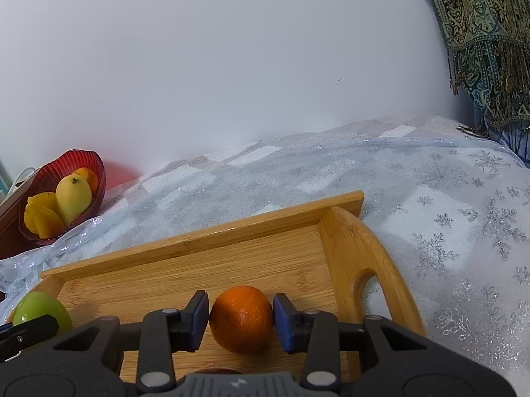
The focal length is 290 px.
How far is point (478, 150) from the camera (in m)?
0.252
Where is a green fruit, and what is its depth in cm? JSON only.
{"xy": [41, 310], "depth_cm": 19.4}
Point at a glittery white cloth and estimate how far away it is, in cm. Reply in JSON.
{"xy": [453, 215], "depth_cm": 19.2}
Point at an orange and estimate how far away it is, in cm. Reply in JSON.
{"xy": [241, 314], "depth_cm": 13.3}
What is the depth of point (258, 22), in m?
0.389
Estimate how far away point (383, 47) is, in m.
0.383
